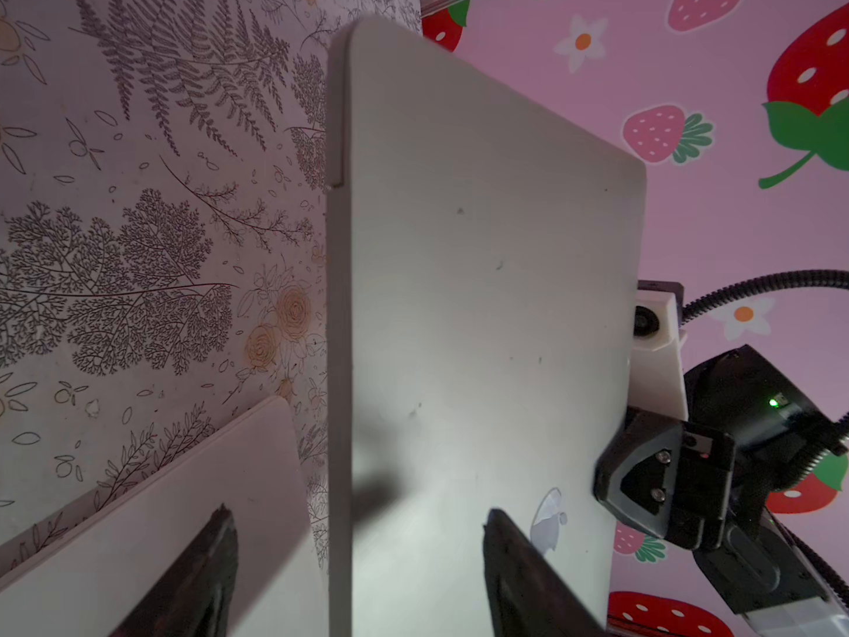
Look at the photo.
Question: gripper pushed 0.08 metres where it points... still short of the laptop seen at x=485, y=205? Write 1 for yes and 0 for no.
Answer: 0

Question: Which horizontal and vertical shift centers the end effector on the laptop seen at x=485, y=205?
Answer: Right by 0.033 metres, then up by 0.058 metres.

